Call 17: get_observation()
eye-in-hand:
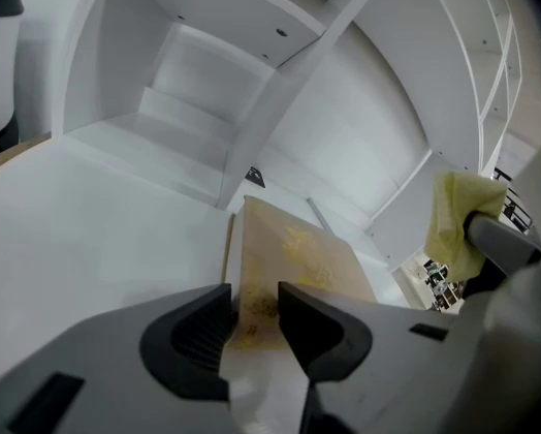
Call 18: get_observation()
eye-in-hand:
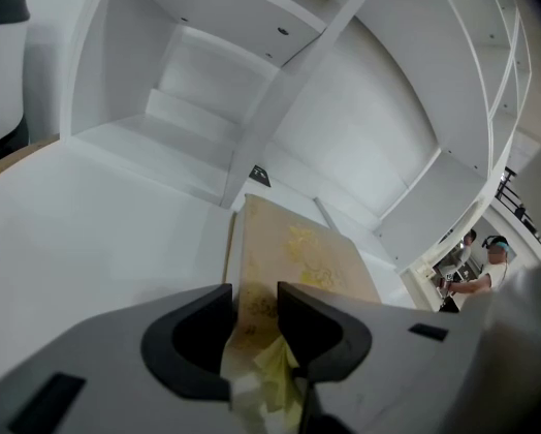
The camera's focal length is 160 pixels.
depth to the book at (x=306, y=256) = 16.4 cm
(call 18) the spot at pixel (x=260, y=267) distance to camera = 12.5 cm
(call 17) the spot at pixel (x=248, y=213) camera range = 16.6 cm
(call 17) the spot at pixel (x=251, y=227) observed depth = 15.2 cm
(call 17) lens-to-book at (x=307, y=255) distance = 16.3 cm
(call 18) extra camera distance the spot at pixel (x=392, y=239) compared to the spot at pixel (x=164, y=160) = 40.7 cm
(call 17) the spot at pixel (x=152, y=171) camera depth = 16.3 cm
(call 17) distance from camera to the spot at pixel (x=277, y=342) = 9.5 cm
